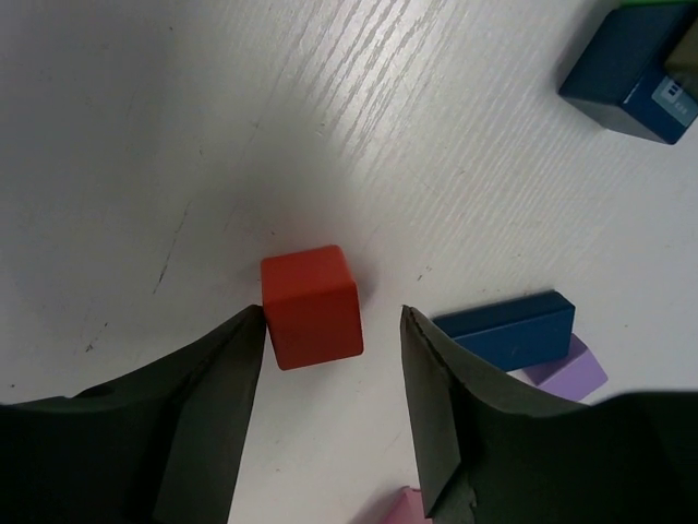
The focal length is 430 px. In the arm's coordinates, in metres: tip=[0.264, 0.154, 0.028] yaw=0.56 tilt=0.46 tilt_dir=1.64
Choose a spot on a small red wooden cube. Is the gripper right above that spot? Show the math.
Small red wooden cube: at (309, 286)
Going straight down, the gripper lands at: (331, 316)
Gap right in the picture ~ -0.008 m
Gap up in the picture ~ 0.017 m
Picture right, in the arm's axes = (cos(yaw), sin(yaw)) = (cos(0.56), sin(0.56)) = (0.847, 0.531)
Picture up, in the arm's axes = (-sin(yaw), cos(yaw)) = (-0.531, 0.847)
Move = gap right * picture right + gap up * picture up = -0.008 * (0.847, 0.531) + 0.017 * (-0.531, 0.847) = (-0.016, 0.010) m
New position = tip + move = (0.264, 0.154) + (-0.016, 0.010) = (0.248, 0.164) m
Distance to move = sqrt((-0.016)**2 + 0.010**2) = 0.019 m
Lined up (within 0.02 m)? 0.019 < 0.02, so yes
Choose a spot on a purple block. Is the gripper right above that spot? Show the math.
Purple block: at (570, 377)
Going straight down, the gripper lands at: (331, 316)
Gap right in the picture ~ 0.115 m
Gap up in the picture ~ -0.054 m
Picture right, in the arm's axes = (cos(yaw), sin(yaw)) = (cos(0.56), sin(0.56)) = (0.847, 0.531)
Picture up, in the arm's axes = (-sin(yaw), cos(yaw)) = (-0.531, 0.847)
Move = gap right * picture right + gap up * picture up = 0.115 * (0.847, 0.531) + (-0.054) * (-0.531, 0.847) = (0.126, 0.015) m
New position = tip + move = (0.264, 0.154) + (0.126, 0.015) = (0.390, 0.169) m
Distance to move = sqrt(0.126**2 + 0.015**2) = 0.127 m
Lined up (within 0.02 m)? 0.127 >= 0.02, so no
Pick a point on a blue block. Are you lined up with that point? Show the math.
Blue block: at (519, 333)
Going straight down, the gripper lands at: (331, 316)
Gap right in the picture ~ 0.082 m
Gap up in the picture ~ -0.024 m
Picture right, in the arm's axes = (cos(yaw), sin(yaw)) = (cos(0.56), sin(0.56)) = (0.847, 0.531)
Picture up, in the arm's axes = (-sin(yaw), cos(yaw)) = (-0.531, 0.847)
Move = gap right * picture right + gap up * picture up = 0.082 * (0.847, 0.531) + (-0.024) * (-0.531, 0.847) = (0.082, 0.023) m
New position = tip + move = (0.264, 0.154) + (0.082, 0.023) = (0.346, 0.177) m
Distance to move = sqrt(0.082**2 + 0.023**2) = 0.085 m
Lined up (within 0.02 m)? 0.085 >= 0.02, so no
